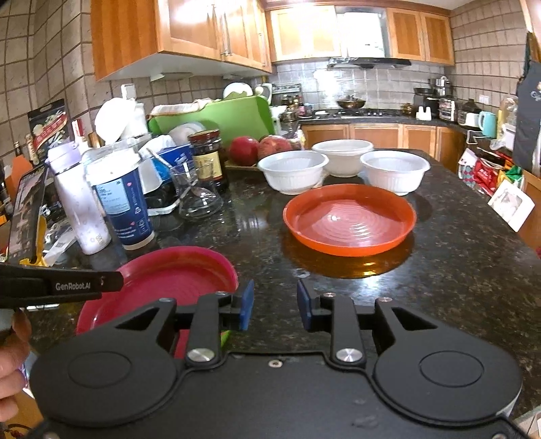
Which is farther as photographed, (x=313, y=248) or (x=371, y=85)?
(x=371, y=85)

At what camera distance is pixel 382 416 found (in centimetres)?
3.4

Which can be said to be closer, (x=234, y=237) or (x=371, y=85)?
(x=234, y=237)

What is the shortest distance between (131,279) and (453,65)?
3.525 metres

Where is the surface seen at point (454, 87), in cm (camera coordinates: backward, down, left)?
(-220.0, -165.9, -218.8)

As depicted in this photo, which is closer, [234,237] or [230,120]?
[234,237]

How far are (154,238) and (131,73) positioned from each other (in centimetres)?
91.8

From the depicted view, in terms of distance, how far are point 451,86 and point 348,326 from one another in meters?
3.485

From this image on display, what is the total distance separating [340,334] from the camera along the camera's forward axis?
6.4 centimetres

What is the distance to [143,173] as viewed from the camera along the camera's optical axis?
0.436m

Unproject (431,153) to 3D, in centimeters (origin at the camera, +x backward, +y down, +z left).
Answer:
(-241.2, -77.5, -175.9)

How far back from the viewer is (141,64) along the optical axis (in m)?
0.744

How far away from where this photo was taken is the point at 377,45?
7.049 feet

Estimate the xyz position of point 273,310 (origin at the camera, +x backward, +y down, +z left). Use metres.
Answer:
(-0.237, 0.087, 0.004)

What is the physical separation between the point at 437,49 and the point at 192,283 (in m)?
3.321

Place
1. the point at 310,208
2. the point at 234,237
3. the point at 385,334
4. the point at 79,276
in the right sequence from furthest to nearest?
1. the point at 310,208
2. the point at 234,237
3. the point at 79,276
4. the point at 385,334

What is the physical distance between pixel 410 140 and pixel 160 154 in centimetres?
269.4

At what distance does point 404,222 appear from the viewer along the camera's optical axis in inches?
13.04

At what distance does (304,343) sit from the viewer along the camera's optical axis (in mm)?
198

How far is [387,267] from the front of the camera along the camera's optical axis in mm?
267

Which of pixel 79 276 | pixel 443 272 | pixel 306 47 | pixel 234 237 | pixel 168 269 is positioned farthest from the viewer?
pixel 306 47

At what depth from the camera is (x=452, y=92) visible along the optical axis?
2.268 meters

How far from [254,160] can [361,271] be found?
0.428 m
